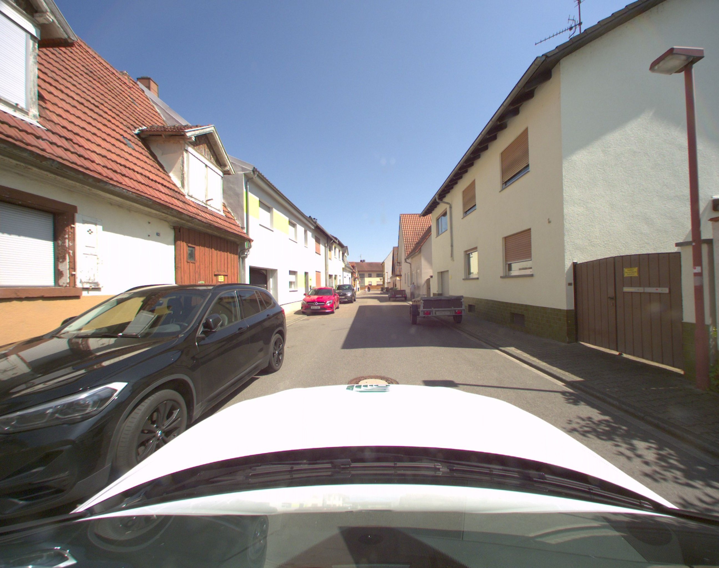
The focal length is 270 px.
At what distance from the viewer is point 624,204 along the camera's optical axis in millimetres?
6080

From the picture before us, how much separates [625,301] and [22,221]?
388 inches

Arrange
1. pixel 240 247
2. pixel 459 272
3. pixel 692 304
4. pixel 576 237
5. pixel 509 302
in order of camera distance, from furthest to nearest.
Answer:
pixel 459 272
pixel 240 247
pixel 509 302
pixel 576 237
pixel 692 304

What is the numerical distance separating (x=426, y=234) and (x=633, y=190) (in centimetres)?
1871

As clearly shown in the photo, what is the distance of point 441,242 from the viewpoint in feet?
53.1

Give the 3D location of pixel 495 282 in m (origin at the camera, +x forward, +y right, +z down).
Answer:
(9.45, 4.59, 0.00)

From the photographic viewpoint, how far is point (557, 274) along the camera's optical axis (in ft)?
20.8

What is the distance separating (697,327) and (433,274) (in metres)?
15.0

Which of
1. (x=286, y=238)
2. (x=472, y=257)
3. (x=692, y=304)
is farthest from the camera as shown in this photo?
(x=286, y=238)

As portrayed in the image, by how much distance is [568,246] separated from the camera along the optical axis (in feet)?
19.9

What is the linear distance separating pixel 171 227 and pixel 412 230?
83.7ft

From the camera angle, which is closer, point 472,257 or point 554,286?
point 554,286

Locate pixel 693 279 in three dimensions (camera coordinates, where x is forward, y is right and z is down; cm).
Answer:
(358, 438, -3)

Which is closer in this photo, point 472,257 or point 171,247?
point 171,247

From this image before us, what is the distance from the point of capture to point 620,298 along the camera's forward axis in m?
4.94

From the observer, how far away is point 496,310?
9407mm

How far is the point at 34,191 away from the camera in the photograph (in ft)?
13.2

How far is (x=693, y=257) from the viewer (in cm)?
358

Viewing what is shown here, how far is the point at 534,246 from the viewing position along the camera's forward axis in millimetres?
7152

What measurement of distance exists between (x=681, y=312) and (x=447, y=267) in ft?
36.9

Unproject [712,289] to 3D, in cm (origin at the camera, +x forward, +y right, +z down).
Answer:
(348, 451, 10)

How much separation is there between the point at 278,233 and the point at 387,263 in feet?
195

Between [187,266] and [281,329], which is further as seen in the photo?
[187,266]
